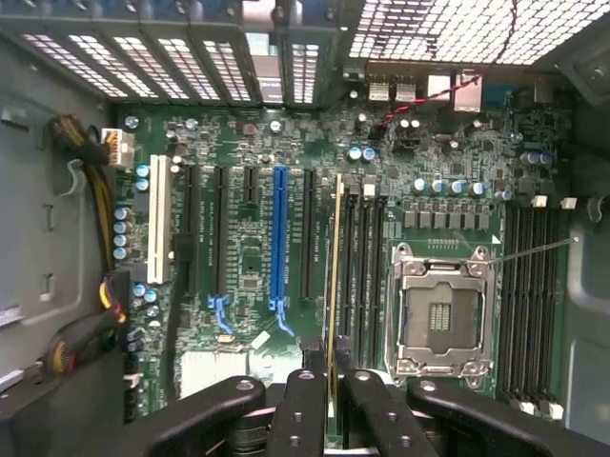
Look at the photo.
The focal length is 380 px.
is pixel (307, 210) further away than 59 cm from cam no
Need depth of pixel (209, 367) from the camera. roughly 26 cm
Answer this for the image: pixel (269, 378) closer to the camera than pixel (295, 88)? no
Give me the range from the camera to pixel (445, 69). roughly 23 cm
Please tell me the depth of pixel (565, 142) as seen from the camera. roughly 27 cm
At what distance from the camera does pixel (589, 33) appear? roughly 18 cm
